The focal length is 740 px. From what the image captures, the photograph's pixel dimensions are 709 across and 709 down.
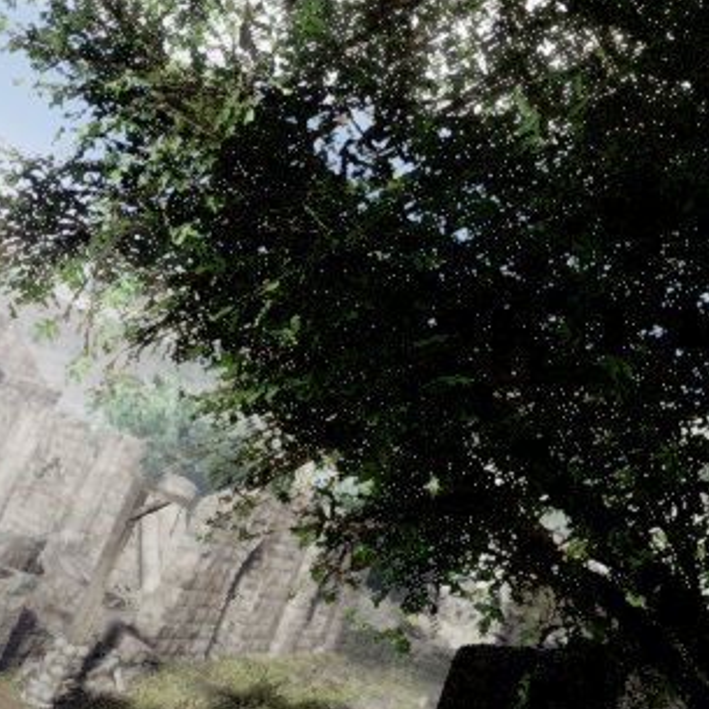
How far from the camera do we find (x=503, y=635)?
4274 centimetres

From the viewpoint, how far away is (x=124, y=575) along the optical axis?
101 ft

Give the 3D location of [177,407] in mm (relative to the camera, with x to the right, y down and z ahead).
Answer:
(-12018, 3890, 52761)

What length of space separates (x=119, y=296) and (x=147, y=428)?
50.2 meters

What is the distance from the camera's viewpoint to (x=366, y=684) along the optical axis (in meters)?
27.8

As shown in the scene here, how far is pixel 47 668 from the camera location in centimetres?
1520

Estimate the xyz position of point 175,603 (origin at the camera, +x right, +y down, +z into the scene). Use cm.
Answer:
(-496, 708, 2122)

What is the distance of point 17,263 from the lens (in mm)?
5590

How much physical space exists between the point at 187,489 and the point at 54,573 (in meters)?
15.6

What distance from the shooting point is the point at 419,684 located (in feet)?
97.8

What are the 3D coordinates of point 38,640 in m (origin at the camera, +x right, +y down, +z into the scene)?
(-6.96, 6.43, 17.00)

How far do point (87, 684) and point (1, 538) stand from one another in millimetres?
6324

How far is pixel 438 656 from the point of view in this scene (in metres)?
44.6

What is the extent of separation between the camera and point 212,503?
22.5 meters

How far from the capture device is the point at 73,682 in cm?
1525
